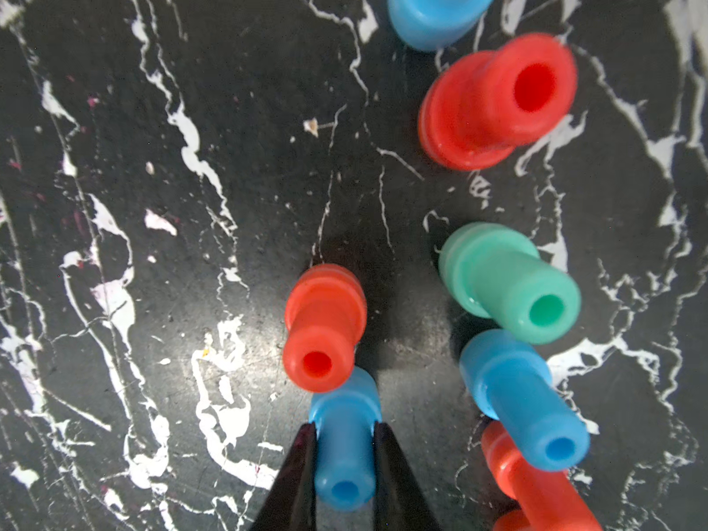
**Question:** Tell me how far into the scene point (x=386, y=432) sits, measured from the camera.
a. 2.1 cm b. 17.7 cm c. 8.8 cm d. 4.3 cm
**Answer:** c. 8.8 cm

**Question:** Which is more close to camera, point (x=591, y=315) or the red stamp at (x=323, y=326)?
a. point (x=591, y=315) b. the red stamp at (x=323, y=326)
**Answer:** b. the red stamp at (x=323, y=326)

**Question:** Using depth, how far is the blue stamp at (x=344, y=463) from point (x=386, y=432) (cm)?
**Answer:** 1.4 cm

